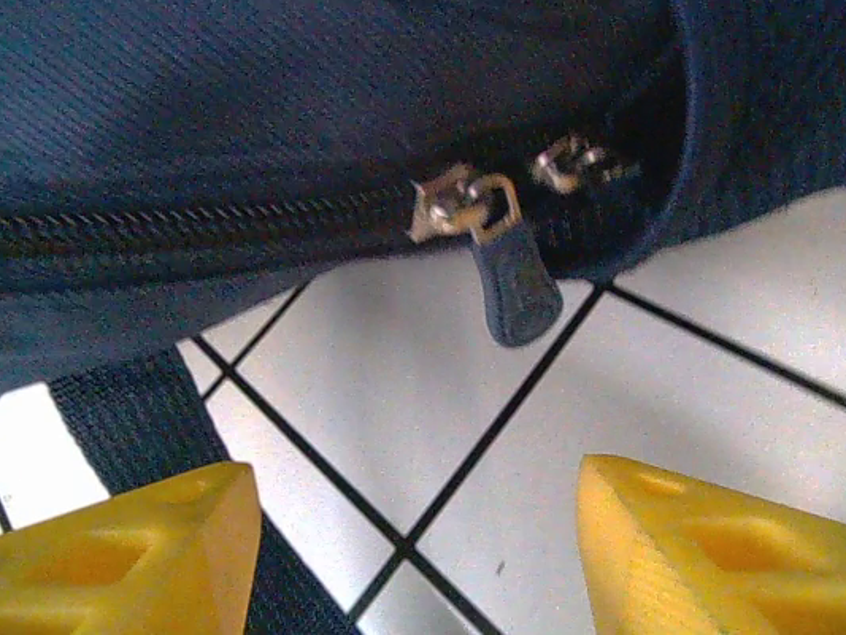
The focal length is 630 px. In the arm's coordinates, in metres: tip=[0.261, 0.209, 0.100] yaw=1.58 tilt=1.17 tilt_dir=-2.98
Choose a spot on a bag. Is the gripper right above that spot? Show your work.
Bag: at (126, 119)
Going straight down, the gripper lands at: (537, 600)
Error right in the image: about -0.009 m
Error up in the image: about 0.020 m
Image right, in the arm's axes = (cos(yaw), sin(yaw)) = (cos(1.58), sin(1.58)) = (-0.009, 1.000)
Image up, in the arm's axes = (-sin(yaw), cos(yaw)) = (-1.000, -0.009)
Move = error right * image right + error up * image up = -0.009 * (-0.009, 1.000) + 0.020 * (-1.000, -0.009) = (-0.020, -0.009) m
Goal = tip + move = (0.261, 0.209) + (-0.020, -0.009) = (0.241, 0.200) m
Distance to move = sqrt((-0.020)^2 + (-0.009)^2) = 0.022 m
Lined up (within 0.02 m)? 0.022 >= 0.02, so no
